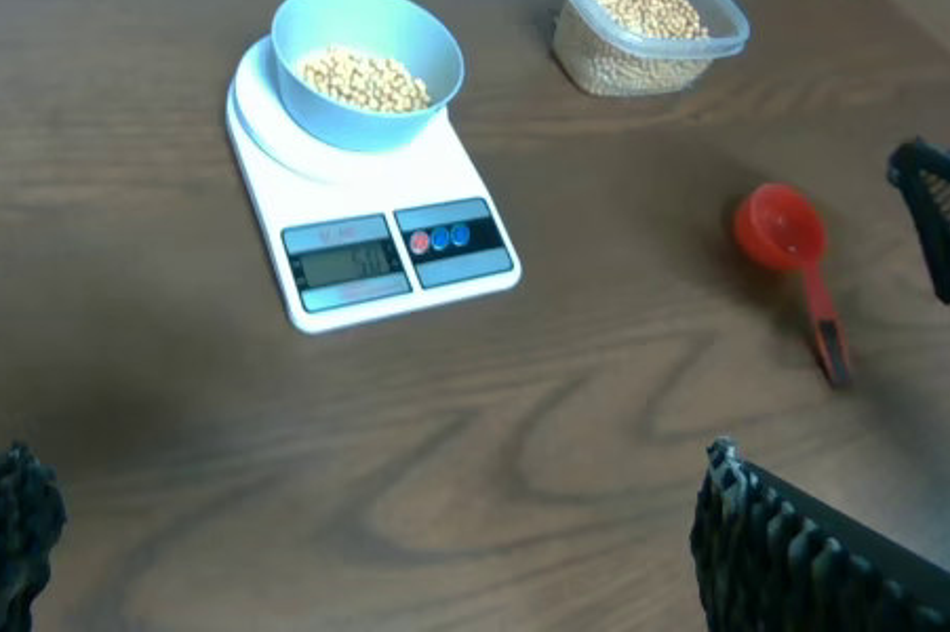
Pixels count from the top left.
the display at [342, 264] lateral side - Left
nearest to gripper (the scale at [388, 243] | the bowl at [357, 17]) - The scale
TCP to the display at [342, 264] along tool axis - 0.283 m
